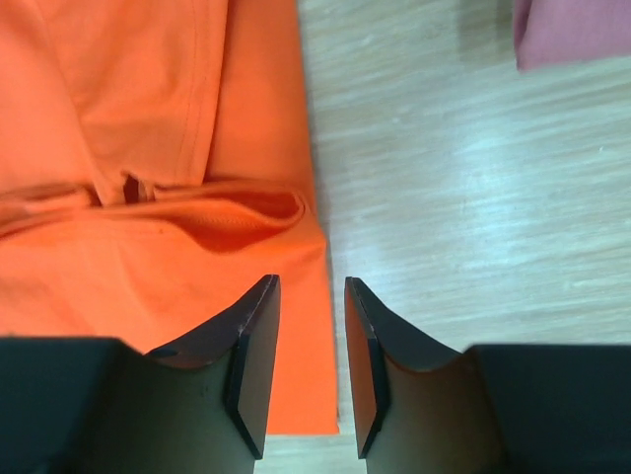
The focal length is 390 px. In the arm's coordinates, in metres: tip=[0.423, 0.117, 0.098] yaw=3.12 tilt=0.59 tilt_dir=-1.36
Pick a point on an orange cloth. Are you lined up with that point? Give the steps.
Orange cloth: at (163, 104)
Spot straight below the gripper: (333, 227)
Error right in the image ≈ -0.076 m
Error up in the image ≈ 0.066 m
Image right, in the arm's axes = (cos(yaw), sin(yaw)) = (cos(3.12), sin(3.12)) = (-1.000, 0.022)
Image up, in the arm's axes = (-sin(yaw), cos(yaw)) = (-0.022, -1.000)
Move = error right × image right + error up × image up = -0.076 × (-1.000, 0.022) + 0.066 × (-0.022, -1.000) = (0.075, -0.068) m
Goal = tip + move = (0.423, 0.117) + (0.075, -0.068) = (0.498, 0.049) m
Distance to move = √(0.075² + (-0.068)²) = 0.101 m
Lined up (within 0.02 m)? 0.101 ≥ 0.02, so no
